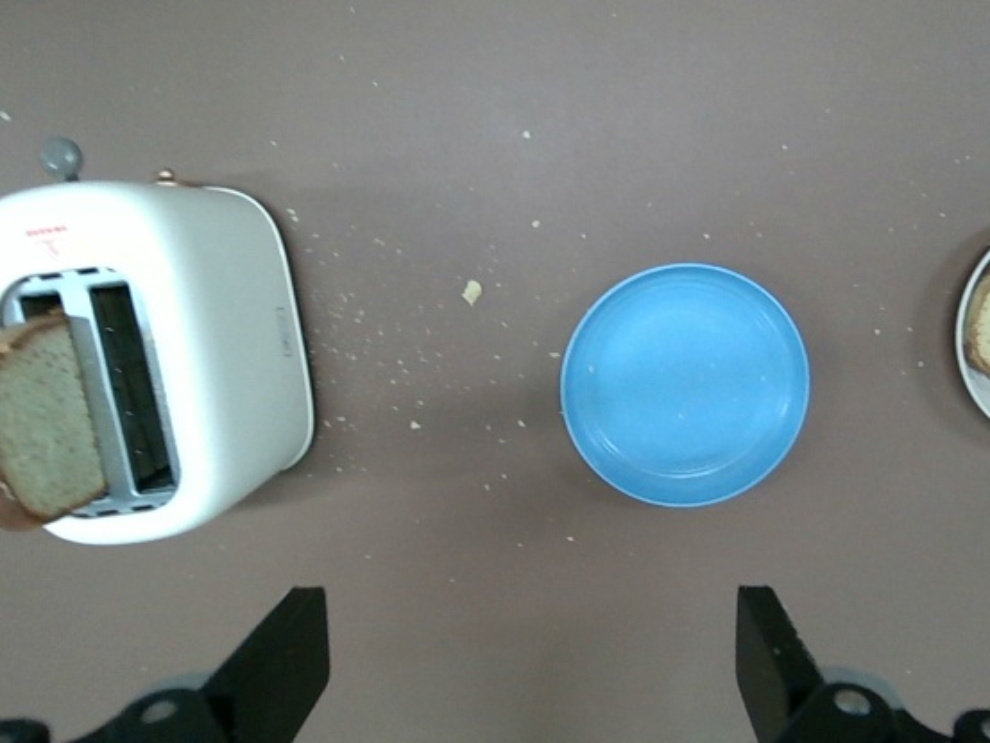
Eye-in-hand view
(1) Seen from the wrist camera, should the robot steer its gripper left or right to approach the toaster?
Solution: left
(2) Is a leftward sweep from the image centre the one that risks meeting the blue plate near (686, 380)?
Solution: no
